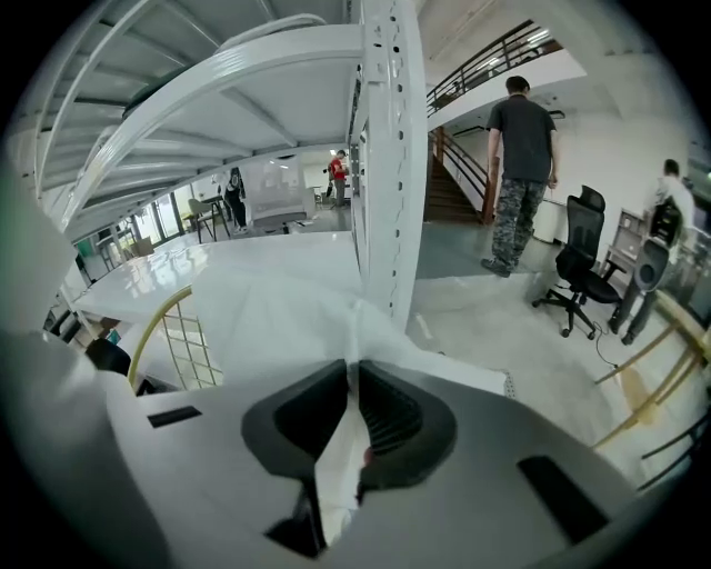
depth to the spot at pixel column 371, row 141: 16.0 centimetres.
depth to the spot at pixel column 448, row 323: 104.5 centimetres.
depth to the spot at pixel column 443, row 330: 99.9 centimetres.
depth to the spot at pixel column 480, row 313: 109.0 centimetres.
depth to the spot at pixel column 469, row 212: 288.1 centimetres.
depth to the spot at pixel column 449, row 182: 338.7 centimetres.
